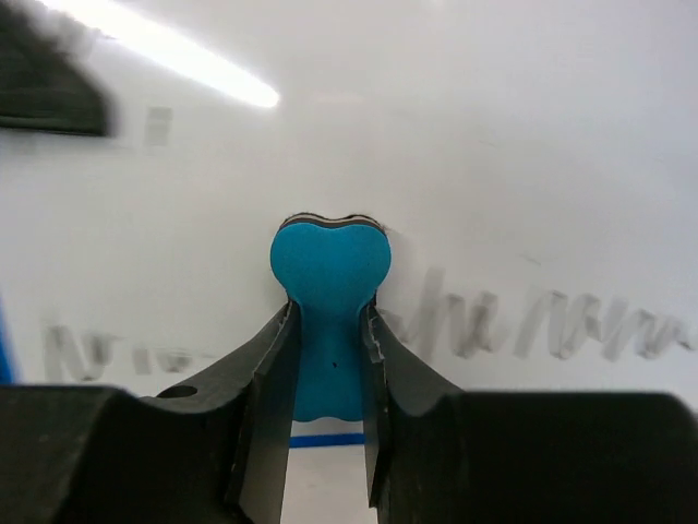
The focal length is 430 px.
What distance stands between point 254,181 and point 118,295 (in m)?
0.066

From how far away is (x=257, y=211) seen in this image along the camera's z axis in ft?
0.493

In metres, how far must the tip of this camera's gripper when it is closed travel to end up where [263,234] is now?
0.038

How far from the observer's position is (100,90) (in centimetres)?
13.4

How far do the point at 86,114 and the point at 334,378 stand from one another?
0.386ft

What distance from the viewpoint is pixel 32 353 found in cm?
16.0

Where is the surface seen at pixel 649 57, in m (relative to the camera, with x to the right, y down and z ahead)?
(0.104, -0.073, 0.147)

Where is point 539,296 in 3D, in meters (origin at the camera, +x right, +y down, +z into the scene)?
(0.077, 0.011, 0.172)

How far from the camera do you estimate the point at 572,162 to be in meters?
0.155

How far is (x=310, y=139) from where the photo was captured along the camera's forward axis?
5.68 inches

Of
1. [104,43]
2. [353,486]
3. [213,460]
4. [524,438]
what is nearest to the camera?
[524,438]

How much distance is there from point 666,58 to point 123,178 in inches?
7.57

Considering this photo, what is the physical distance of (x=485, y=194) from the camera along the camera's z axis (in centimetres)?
15.6

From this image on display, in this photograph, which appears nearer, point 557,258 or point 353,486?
point 557,258

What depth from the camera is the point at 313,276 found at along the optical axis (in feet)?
0.443

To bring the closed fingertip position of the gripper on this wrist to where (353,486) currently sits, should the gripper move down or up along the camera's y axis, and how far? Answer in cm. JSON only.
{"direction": "down", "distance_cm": 8.6}

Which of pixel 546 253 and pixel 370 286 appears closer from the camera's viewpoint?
pixel 370 286

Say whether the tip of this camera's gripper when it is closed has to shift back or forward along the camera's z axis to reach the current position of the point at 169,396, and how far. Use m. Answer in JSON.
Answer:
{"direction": "back", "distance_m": 0.077}

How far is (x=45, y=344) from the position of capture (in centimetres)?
15.9

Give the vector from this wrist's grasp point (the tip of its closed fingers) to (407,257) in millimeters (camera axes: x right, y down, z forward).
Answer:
(28, -21, 11)

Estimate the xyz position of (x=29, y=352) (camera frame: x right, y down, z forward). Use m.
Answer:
(-0.121, 0.032, 0.160)

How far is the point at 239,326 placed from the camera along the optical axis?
0.535 feet

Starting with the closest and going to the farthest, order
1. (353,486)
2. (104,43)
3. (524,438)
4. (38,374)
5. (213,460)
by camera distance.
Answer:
(524,438) → (213,460) → (104,43) → (38,374) → (353,486)

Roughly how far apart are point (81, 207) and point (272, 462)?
11.3cm

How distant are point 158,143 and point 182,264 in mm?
42

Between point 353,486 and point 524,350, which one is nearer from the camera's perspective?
point 524,350

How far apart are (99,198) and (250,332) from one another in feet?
0.231
